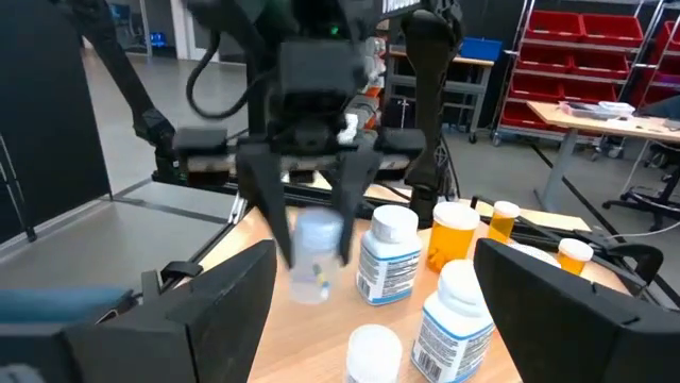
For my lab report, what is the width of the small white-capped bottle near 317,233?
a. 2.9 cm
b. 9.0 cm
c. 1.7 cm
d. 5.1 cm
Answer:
a.
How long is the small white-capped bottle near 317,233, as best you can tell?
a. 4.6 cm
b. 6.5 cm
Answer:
b.
